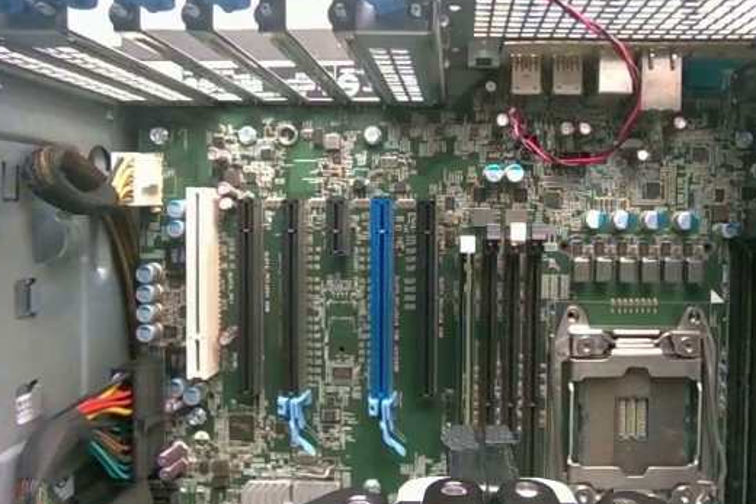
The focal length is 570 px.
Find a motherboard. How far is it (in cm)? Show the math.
Position in the image: (403, 281)
Edge pixels: (142, 333), (729, 295)
Size in pixels = √((729 − 142)² + (333 − 295)²) = 588 px
Real size ≈ 27.0 cm
Depth = focal length × real size / size in pixels = 570 × 27.0 / 588 = 26.2 cm
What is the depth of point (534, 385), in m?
0.263
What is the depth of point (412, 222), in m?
0.265
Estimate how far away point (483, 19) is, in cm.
20.5
